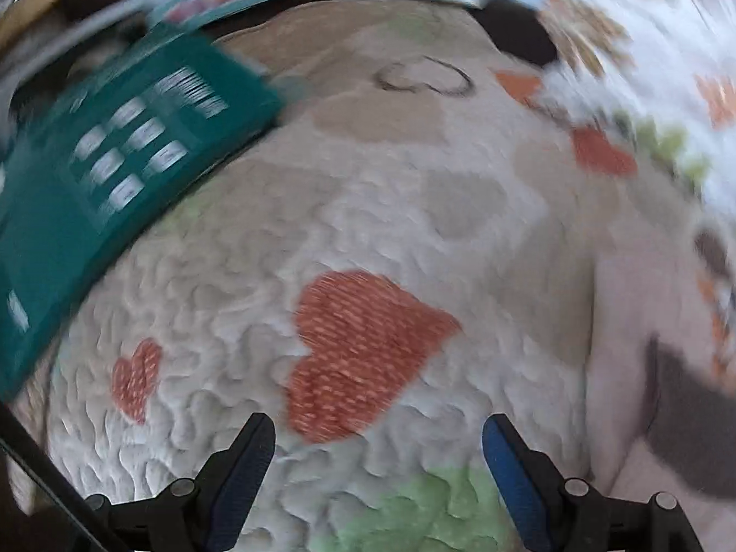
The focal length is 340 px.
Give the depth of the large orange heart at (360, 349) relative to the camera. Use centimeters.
16.6 centimeters
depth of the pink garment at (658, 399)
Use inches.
6.0 inches
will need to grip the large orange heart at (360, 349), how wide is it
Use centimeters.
8.7 centimeters
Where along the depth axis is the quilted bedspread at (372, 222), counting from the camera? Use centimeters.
20.0 centimeters
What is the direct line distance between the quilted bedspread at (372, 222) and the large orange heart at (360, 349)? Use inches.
3.2 inches
